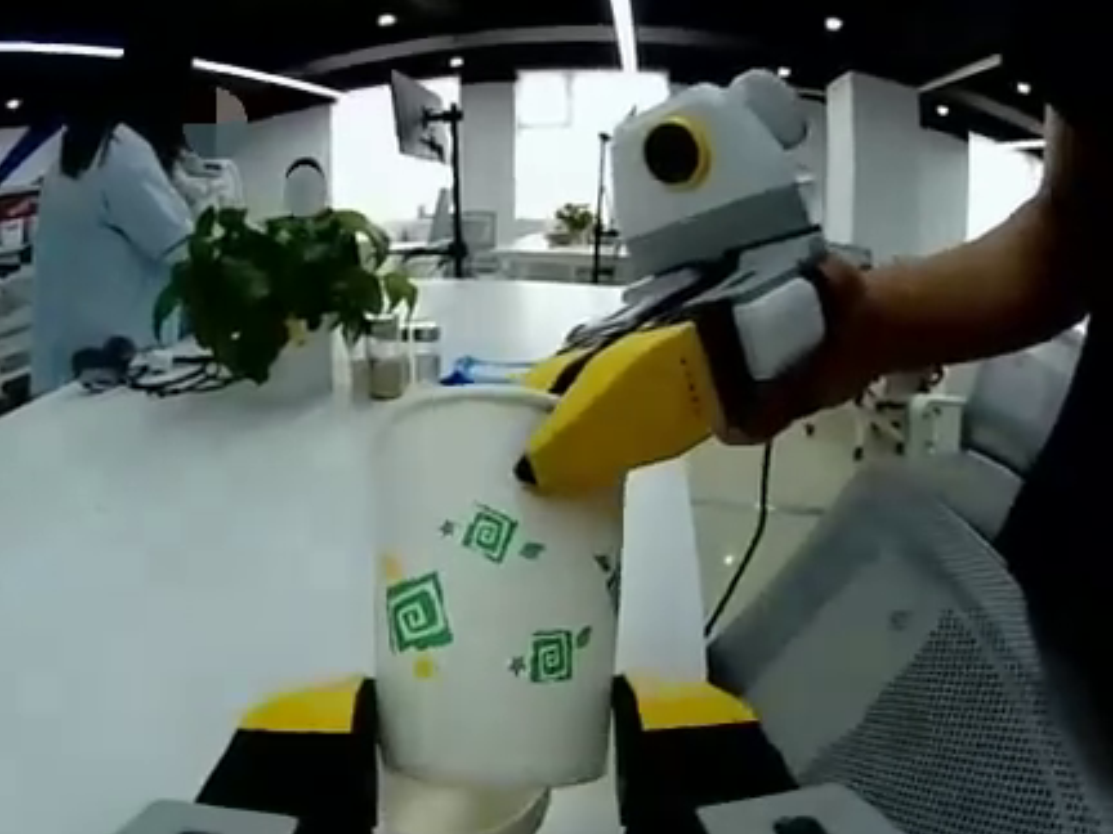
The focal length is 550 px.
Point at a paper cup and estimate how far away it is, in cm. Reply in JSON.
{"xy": [501, 572], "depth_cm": 10.9}
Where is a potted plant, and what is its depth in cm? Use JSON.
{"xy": [258, 289], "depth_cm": 65.0}
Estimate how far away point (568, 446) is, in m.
0.114
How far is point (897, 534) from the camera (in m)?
0.238
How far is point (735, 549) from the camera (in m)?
1.752
